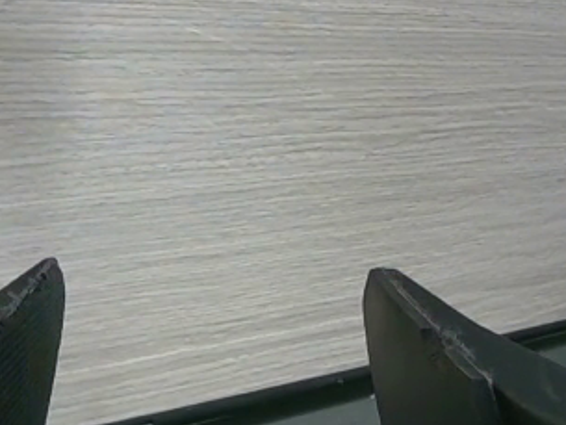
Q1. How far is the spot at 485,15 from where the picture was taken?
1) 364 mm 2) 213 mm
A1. 1

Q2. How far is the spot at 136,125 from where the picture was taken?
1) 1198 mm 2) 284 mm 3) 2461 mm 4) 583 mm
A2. 2

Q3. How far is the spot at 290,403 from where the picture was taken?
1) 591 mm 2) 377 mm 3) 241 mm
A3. 2

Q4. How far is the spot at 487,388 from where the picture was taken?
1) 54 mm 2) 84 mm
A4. 2

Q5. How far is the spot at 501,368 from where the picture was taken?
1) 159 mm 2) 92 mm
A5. 2

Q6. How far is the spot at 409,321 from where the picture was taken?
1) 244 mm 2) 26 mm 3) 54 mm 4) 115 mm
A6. 4

